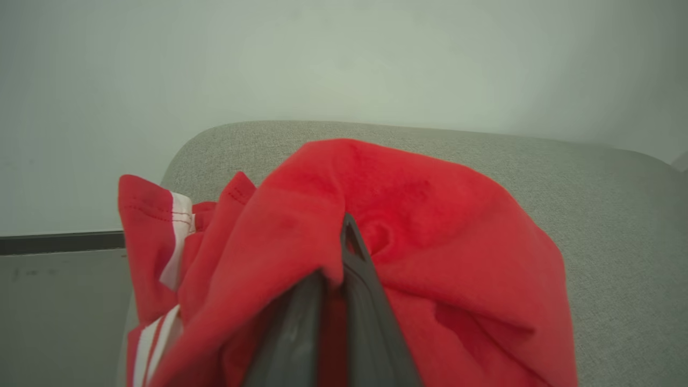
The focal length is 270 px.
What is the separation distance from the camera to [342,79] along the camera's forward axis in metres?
0.343

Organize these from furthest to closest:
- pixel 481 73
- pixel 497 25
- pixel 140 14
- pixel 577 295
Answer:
pixel 481 73, pixel 497 25, pixel 140 14, pixel 577 295

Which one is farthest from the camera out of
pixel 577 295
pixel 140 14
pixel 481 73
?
pixel 481 73

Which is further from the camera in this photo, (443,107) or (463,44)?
(443,107)

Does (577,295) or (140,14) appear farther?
(140,14)

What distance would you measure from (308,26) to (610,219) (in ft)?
1.344

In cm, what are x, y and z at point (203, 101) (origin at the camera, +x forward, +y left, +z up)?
(33.3, 18.0, 14.3)

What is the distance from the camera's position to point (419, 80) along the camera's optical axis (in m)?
0.361

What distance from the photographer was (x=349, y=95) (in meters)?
0.362

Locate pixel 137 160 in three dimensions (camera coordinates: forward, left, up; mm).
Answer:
(379, 305, 77)

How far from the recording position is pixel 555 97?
40.8cm

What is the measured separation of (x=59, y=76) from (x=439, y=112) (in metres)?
0.483

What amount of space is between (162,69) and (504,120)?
49.0 cm

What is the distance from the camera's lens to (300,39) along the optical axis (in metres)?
0.299

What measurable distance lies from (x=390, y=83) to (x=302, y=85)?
0.119 m

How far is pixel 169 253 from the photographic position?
0.123 m

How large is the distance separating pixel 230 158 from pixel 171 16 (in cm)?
17.0

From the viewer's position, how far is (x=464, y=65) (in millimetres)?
353

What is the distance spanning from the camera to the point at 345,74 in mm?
340

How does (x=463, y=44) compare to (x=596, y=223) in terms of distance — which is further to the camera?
(x=463, y=44)

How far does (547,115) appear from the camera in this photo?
43.4cm

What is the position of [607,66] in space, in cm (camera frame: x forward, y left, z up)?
(37.5, -39.3, 22.1)

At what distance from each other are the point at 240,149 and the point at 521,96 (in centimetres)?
41.6
